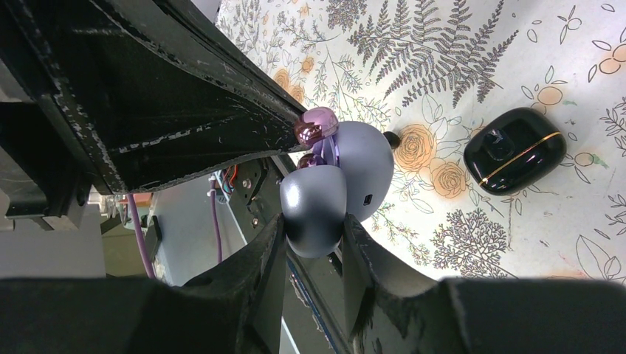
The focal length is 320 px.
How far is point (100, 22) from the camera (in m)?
0.081
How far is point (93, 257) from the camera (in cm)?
194.3
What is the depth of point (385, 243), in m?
0.285
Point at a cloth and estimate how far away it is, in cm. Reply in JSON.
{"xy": [418, 66], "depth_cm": 26.2}
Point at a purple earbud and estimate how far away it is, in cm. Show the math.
Position in the image: (316, 127)
Edges: (296, 136), (334, 114)
Apparent size = √((334 − 296)² + (136 − 114)²) = 44 px
Actual size ≈ 1.7 cm
Depth = focal length × actual size / apparent size = 320 × 1.7 / 44 = 12.4 cm
